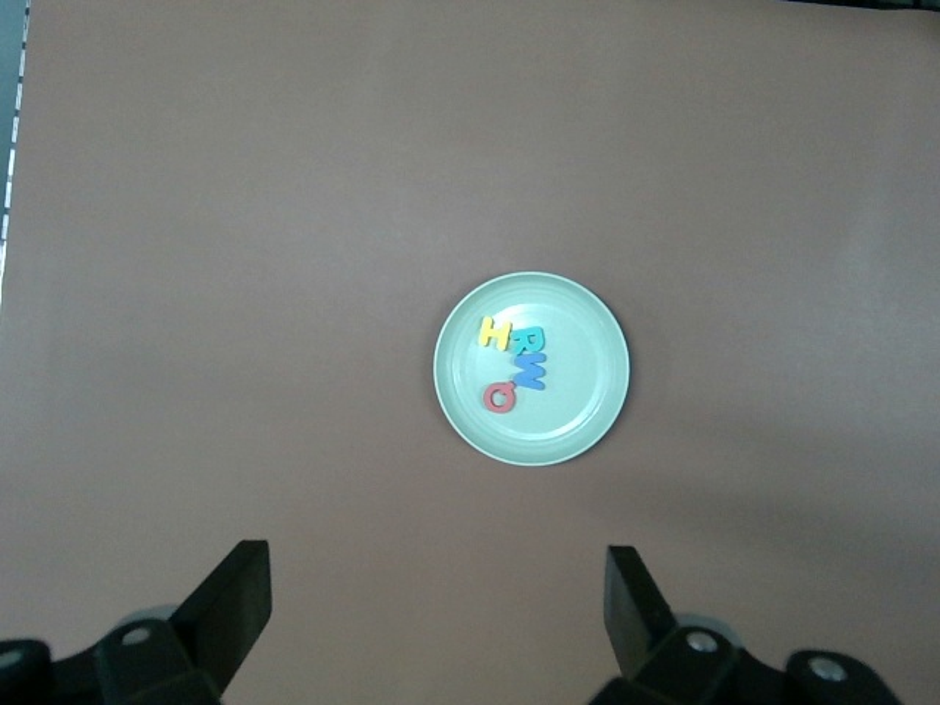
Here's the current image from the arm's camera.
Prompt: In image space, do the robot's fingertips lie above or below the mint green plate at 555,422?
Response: below

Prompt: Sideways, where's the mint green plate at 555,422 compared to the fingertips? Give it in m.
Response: 0.095 right

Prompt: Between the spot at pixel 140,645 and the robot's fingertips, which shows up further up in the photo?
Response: the robot's fingertips

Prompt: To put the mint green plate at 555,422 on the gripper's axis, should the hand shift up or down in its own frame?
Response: down

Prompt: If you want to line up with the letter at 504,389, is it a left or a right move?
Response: right

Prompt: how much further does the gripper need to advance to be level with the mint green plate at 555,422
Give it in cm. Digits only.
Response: 43.4

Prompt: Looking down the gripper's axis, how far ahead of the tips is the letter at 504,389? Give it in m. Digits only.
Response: 0.444

